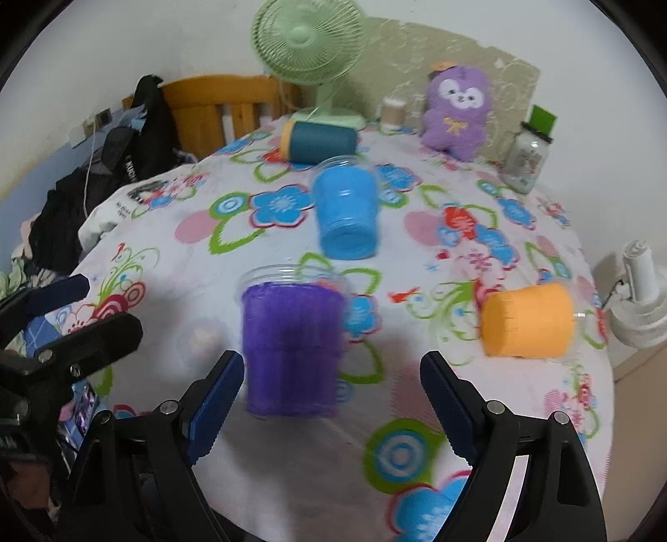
**35 cm: is the orange cup located at (527, 321) farther than that from the camera?
a: Yes
b: No**
b

**What is the depth value of the blue cup located at (348, 210)?
a: 21 cm
b: 45 cm**
a

**What's the z-distance of the purple cup located at (292, 346) from the camera?
a: 51 cm
b: 13 cm
c: 26 cm**
b

